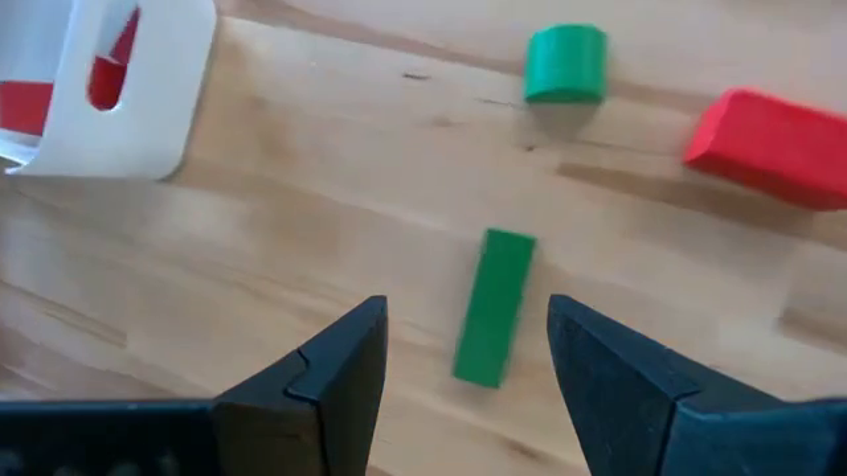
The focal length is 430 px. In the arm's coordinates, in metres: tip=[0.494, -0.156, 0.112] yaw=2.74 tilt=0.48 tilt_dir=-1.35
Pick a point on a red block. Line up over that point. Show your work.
Red block: pixel (774, 147)
Going straight down, the gripper lands at: (516, 282)
Error right in the image ≈ 0.102 m
Error up in the image ≈ 0.056 m
Image right, in the arm's axes = (cos(yaw), sin(yaw)) = (cos(2.74), sin(2.74)) = (-0.920, 0.391)
Image up, in the arm's axes = (-sin(yaw), cos(yaw)) = (-0.391, -0.920)
Move = error right × image right + error up × image up = 0.102 × (-0.920, 0.391) + 0.056 × (-0.391, -0.920) = (-0.116, -0.012) m
Target = tip + move = (0.494, -0.156) + (-0.116, -0.012) = (0.378, -0.168) m
Distance to move = √((-0.116)² + (-0.012)²) = 0.117 m
Lined up before moving (within 0.02 m)? 0.117 ≥ 0.02, so no
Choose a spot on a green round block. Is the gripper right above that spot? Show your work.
Green round block: pixel (565, 61)
Going straight down, the gripper lands at: (516, 282)
Error right in the image ≈ 0.023 m
Error up in the image ≈ 0.102 m
Image right, in the arm's axes = (cos(yaw), sin(yaw)) = (cos(2.74), sin(2.74)) = (-0.920, 0.391)
Image up, in the arm's axes = (-sin(yaw), cos(yaw)) = (-0.391, -0.920)
Move = error right × image right + error up × image up = 0.023 × (-0.920, 0.391) + 0.102 × (-0.391, -0.920) = (-0.061, -0.085) m
Target = tip + move = (0.494, -0.156) + (-0.061, -0.085) = (0.433, -0.241) m
Distance to move = √((-0.061)² + (-0.085)²) = 0.105 m
Lined up (within 0.02 m)? 0.105 ≥ 0.02, so no
